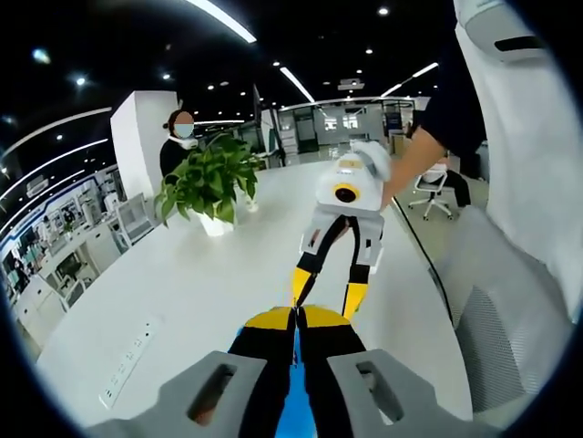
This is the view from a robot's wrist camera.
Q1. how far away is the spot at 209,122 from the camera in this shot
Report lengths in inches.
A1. 172.6 inches

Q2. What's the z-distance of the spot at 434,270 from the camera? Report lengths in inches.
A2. 12.9 inches

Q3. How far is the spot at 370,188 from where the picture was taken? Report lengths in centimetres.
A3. 18.7 centimetres

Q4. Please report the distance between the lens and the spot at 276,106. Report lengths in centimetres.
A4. 506.3 centimetres

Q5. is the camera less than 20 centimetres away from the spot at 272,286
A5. no

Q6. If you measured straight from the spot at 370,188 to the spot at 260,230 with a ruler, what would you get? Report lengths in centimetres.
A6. 50.6 centimetres

